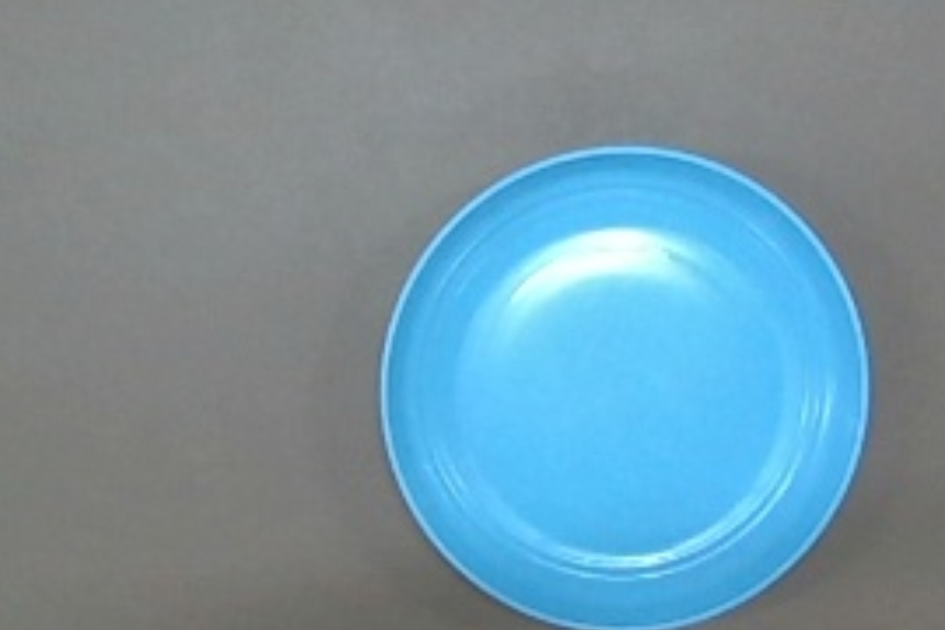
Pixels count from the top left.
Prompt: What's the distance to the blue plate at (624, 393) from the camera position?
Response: Estimated at 565 millimetres.

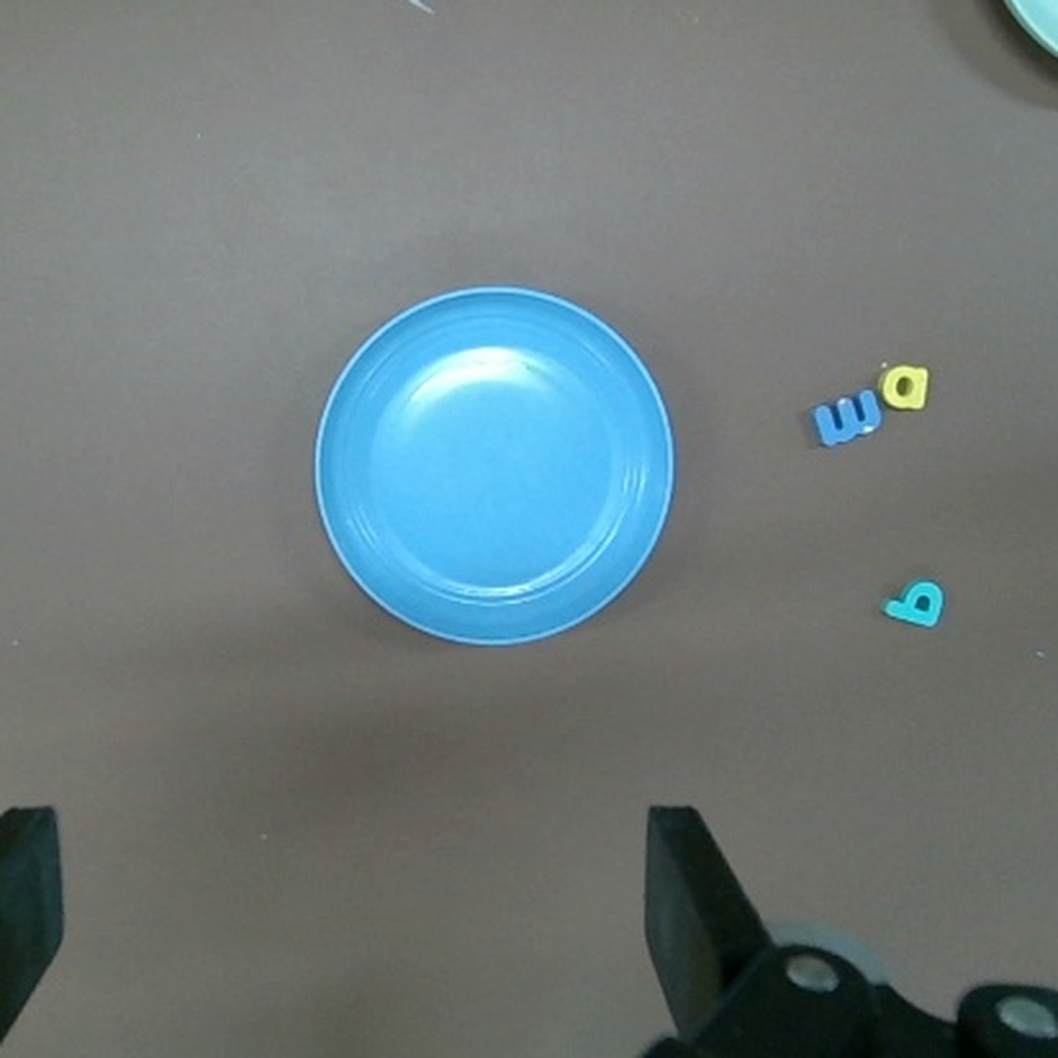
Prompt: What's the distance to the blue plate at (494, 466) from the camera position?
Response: Estimated at 564 millimetres.

